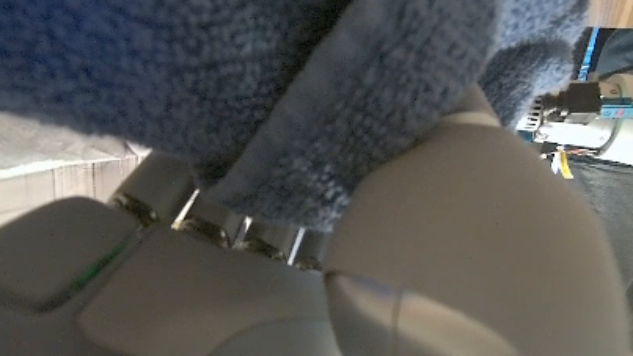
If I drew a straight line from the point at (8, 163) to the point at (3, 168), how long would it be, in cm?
0.7cm
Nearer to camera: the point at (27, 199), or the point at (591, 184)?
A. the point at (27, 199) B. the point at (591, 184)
A
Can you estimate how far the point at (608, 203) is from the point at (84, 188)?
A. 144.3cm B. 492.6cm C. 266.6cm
A
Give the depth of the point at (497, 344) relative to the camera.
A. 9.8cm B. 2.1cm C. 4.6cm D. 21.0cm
C
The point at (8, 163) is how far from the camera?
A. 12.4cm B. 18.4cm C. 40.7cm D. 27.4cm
C
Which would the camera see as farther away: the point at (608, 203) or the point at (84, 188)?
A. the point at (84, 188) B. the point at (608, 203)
B
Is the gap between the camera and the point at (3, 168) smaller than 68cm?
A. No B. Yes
B
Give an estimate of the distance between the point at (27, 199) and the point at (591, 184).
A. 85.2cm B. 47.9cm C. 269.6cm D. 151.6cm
D
